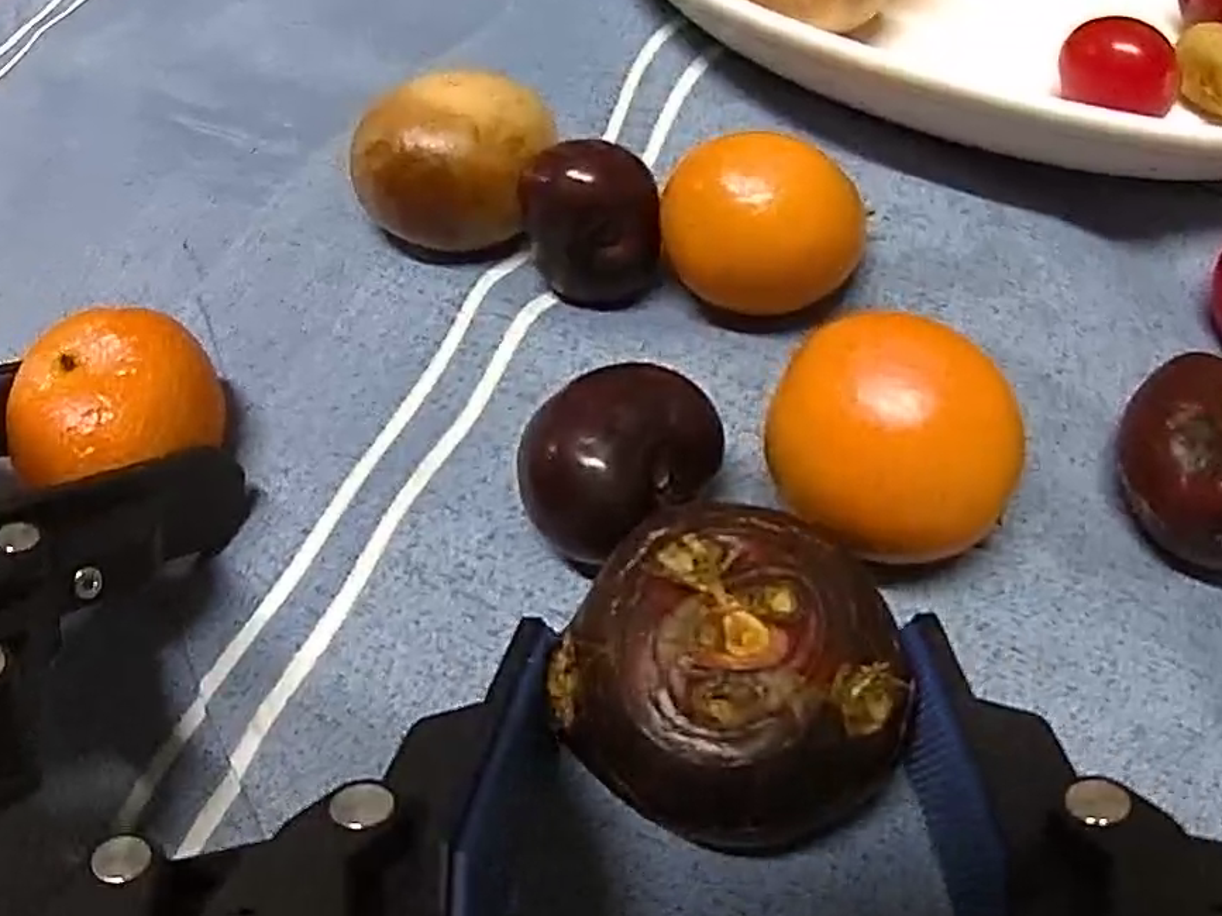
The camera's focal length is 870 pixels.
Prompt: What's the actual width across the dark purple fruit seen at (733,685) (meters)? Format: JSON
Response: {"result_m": 0.044}

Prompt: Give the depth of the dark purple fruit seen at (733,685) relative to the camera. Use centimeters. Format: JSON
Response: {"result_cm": 9.8}

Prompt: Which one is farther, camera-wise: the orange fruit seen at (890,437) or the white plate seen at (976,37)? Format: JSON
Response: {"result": "white plate"}

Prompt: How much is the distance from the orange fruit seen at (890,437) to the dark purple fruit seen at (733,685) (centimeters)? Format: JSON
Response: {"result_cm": 4.0}

